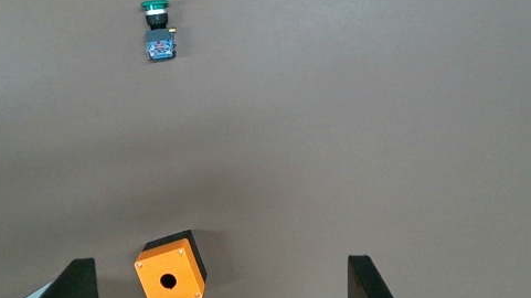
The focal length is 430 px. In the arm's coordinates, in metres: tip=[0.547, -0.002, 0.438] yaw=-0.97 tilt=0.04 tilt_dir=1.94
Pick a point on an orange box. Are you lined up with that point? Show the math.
Orange box: at (171, 269)
Where the gripper would land: (253, 117)
Gap right in the picture ≈ -0.112 m
Gap up in the picture ≈ -0.196 m
Picture right, in the arm's axes = (cos(yaw), sin(yaw)) = (cos(-0.97), sin(-0.97)) = (0.565, -0.825)
Picture up, in the arm's axes = (-sin(yaw), cos(yaw)) = (0.825, 0.565)
Move = gap right × picture right + gap up × picture up = -0.112 × (0.565, -0.825) + (-0.196) × (0.825, 0.565) = (-0.225, -0.018) m
Goal = tip + move = (0.547, -0.002) + (-0.225, -0.018) = (0.322, -0.020) m
Length of the move = √((-0.225)² + (-0.018)²) = 0.226 m
Lined up (within 0.02 m)? 0.226 ≥ 0.02, so no
